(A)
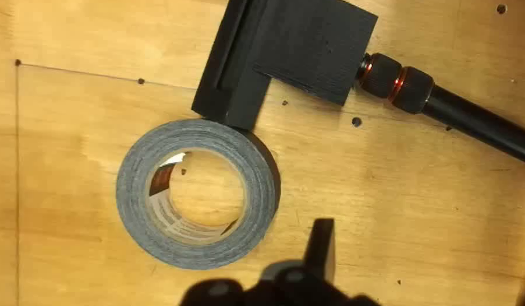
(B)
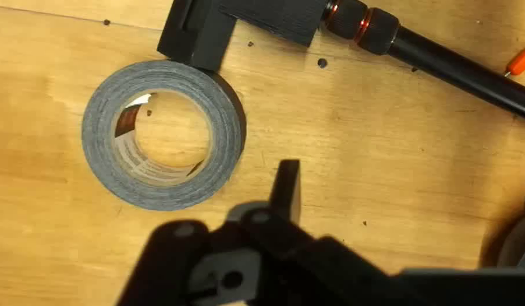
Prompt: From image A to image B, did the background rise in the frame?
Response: yes

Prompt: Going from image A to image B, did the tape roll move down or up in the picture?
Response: up

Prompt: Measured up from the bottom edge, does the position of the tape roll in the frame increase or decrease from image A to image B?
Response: increase

